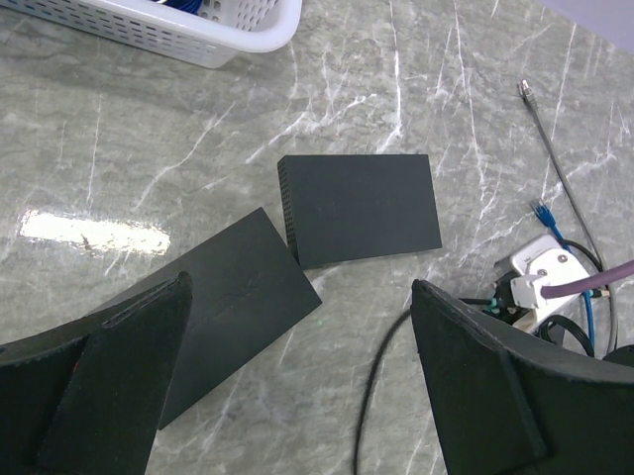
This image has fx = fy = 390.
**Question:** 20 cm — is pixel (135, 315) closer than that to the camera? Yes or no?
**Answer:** yes

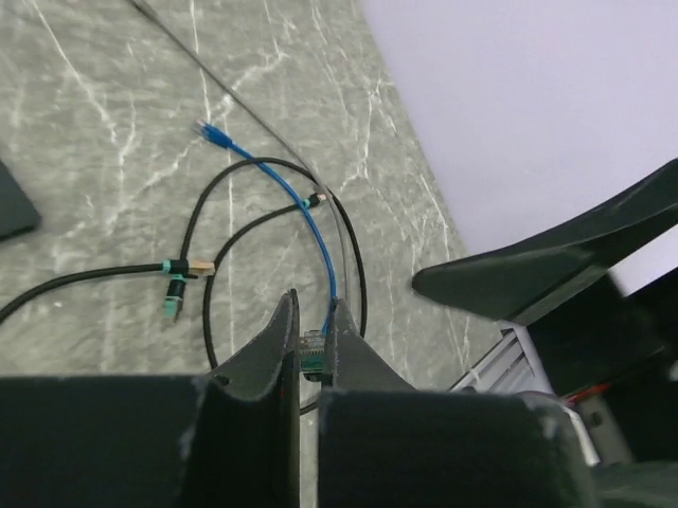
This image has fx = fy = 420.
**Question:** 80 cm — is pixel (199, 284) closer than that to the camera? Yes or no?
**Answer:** yes

